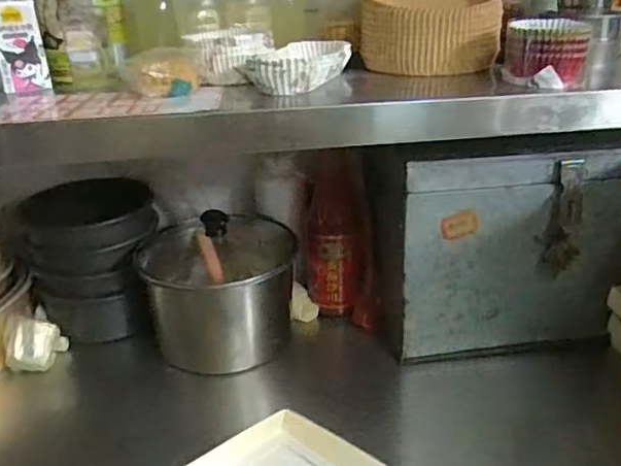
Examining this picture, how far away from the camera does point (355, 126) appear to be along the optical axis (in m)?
0.55

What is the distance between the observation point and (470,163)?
1.960 ft

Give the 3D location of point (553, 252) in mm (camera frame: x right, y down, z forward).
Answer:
(269, 21, 651)

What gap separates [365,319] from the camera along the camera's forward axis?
768 mm

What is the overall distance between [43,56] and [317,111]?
12.05 inches

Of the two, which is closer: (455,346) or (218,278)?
(455,346)

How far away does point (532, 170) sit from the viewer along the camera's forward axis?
24.14 inches

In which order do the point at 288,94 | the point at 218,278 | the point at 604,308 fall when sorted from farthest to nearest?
the point at 218,278, the point at 604,308, the point at 288,94

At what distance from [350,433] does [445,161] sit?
39.9 centimetres

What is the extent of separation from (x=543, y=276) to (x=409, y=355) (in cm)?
17.6

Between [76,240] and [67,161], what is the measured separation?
18.1 centimetres

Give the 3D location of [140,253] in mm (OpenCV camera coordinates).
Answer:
(-203, 24, 719)

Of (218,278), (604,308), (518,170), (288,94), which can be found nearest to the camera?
(288,94)

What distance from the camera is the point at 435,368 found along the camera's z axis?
2.322 feet

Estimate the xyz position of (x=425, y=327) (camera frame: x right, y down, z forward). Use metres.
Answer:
(0.132, 0.108, 0.679)

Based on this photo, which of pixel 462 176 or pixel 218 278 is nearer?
pixel 462 176

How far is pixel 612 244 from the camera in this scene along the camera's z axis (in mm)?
652

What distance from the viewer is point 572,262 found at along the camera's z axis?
25.79 inches

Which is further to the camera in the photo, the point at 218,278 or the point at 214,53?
the point at 218,278

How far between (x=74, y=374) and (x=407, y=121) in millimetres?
511

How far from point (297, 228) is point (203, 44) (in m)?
0.27

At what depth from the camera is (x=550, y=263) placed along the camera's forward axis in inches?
25.85

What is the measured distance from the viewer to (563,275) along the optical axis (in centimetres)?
66.2
